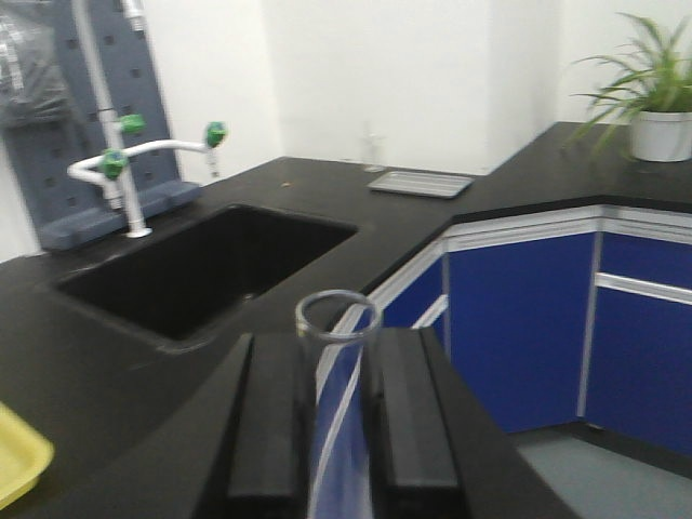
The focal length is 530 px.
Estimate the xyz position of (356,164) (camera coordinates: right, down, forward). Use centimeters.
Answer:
(6.3, -22.0, 162.3)

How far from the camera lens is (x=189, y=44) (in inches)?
56.53

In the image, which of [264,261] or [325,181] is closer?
[264,261]

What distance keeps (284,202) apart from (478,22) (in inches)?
25.01

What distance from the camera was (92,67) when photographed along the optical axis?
42.02 inches

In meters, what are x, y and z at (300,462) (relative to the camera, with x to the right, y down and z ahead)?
(-0.005, 0.035, 0.083)

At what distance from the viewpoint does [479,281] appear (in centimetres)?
128.9

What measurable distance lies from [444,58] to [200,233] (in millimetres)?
748

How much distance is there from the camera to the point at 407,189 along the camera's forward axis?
134.3 centimetres

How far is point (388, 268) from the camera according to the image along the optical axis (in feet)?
3.190

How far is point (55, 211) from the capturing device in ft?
3.879

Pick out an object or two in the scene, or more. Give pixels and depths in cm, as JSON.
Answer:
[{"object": "tray", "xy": [20, 460], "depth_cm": 59.4}]

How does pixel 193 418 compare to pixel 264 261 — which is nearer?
pixel 193 418

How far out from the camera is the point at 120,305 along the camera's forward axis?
1.133 m

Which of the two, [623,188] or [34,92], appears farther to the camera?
[623,188]

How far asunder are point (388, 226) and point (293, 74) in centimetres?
73.2

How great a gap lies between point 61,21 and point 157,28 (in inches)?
10.57

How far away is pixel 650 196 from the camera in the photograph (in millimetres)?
1177
